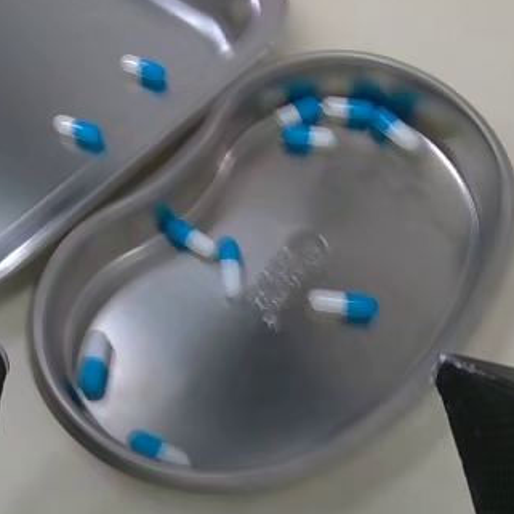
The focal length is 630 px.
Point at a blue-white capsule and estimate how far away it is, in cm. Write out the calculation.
Position in the image: (144, 442)
Edge pixels: (129, 435), (189, 465)
Span in the image = sqrt((189 - 129)^2 + (465 - 435)^2) = 67 px
True span: about 2.0 cm
Distance from the camera = focal length * true span / span in the image = 630 * 2.0 / 67 = 18.8 cm
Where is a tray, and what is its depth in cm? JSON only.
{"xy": [268, 388], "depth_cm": 20.0}
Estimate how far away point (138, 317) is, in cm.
21.4
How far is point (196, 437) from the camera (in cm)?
19.1
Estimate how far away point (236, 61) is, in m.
0.23
